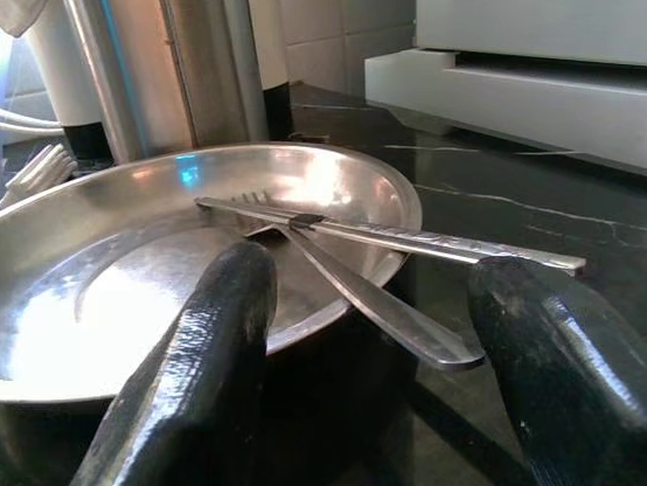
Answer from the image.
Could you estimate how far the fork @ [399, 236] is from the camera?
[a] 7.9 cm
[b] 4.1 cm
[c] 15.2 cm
c
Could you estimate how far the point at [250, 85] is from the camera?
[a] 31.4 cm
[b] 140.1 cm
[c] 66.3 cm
a
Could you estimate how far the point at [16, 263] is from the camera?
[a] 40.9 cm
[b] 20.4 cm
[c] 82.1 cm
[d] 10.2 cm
b
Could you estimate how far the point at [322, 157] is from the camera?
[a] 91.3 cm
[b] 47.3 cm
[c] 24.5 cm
c
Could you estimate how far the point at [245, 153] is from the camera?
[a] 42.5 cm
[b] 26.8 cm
b
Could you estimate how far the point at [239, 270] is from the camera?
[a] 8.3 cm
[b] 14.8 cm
a
